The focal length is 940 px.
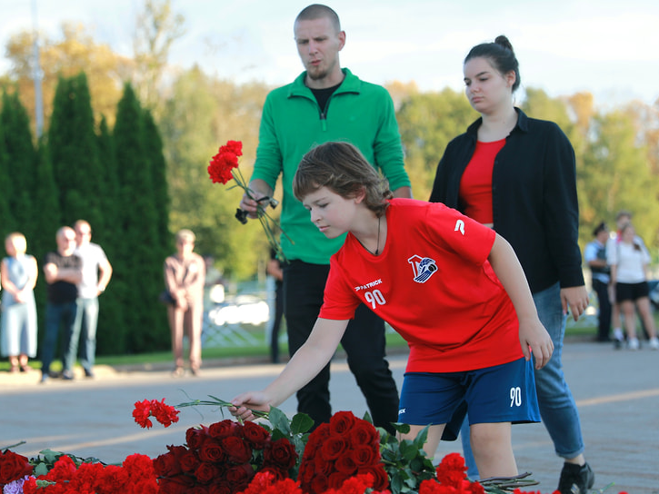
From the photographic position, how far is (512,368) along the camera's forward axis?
3.49 m

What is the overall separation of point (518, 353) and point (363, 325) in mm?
1090

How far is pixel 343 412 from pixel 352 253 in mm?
872

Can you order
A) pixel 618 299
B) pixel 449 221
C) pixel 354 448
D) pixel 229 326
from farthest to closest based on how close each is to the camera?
pixel 229 326, pixel 618 299, pixel 449 221, pixel 354 448

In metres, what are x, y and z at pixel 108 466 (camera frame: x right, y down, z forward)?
(-0.80, 0.80, 3.39)

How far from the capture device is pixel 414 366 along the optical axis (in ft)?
11.9

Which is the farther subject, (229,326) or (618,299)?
(229,326)

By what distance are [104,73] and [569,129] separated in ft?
81.5

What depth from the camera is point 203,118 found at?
4408cm

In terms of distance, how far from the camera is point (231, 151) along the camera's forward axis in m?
4.38

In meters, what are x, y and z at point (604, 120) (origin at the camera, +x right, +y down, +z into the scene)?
(15.31, -7.08, 53.16)

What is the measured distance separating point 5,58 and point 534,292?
4256 centimetres

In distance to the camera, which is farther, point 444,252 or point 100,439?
point 100,439

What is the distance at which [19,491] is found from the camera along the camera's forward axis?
341 cm

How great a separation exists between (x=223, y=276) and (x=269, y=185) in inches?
1730

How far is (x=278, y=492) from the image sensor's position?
2.64 m

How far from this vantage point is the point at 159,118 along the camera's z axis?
139 ft

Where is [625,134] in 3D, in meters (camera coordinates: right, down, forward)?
(16.27, -6.17, 52.38)

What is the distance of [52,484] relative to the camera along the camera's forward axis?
11.1 feet

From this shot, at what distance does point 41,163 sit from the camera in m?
17.3

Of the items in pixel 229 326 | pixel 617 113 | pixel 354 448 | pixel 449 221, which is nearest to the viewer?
pixel 354 448

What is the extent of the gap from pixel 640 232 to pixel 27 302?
150ft

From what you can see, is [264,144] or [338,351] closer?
[264,144]
